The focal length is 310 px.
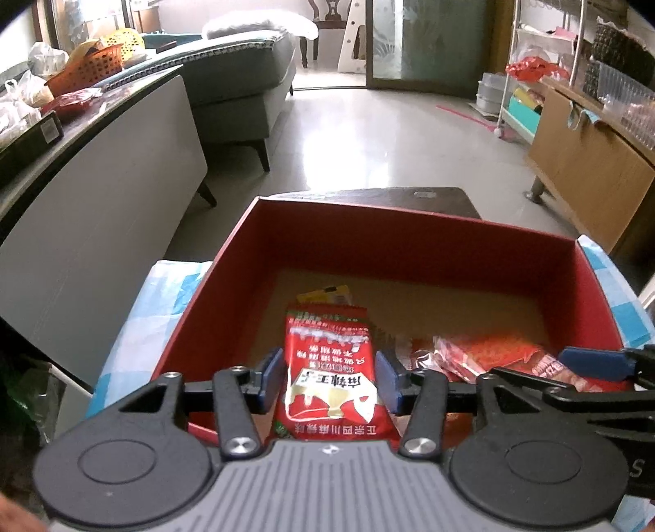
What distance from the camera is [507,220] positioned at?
2.333 feet

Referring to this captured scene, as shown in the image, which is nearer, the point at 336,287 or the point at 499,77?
the point at 336,287

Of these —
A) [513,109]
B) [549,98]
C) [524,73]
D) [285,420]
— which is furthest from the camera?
[513,109]

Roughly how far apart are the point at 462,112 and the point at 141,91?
141.3 centimetres

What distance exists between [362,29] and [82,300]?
2.117 m

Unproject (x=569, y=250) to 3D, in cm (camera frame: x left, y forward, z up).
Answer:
(-20.4, 20.1, 2.9)

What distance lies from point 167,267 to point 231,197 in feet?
1.825

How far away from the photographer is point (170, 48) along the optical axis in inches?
39.29

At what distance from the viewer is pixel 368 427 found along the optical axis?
0.129 metres

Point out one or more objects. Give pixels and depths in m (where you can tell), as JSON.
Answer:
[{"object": "dark stool", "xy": [430, 199], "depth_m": 0.370}, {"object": "orange packet", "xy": [491, 352], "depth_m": 0.195}, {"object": "grey sofa", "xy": [242, 82], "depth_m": 0.609}, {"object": "grey-fronted counter", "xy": [102, 184], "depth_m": 0.323}, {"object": "red cardboard box", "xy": [409, 246], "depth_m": 0.236}, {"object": "wooden cabinet", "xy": [594, 164]}]

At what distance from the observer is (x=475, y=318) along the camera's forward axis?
0.233 meters

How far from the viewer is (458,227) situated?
0.216 meters

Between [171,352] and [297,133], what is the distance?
3.630 ft

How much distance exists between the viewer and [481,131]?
1.086m

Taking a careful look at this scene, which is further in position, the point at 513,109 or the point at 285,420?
the point at 513,109

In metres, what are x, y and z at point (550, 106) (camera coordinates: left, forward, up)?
(-0.567, 0.533, 0.464)

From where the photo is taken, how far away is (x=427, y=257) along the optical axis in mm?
238

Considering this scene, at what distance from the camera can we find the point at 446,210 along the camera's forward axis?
35.5 centimetres
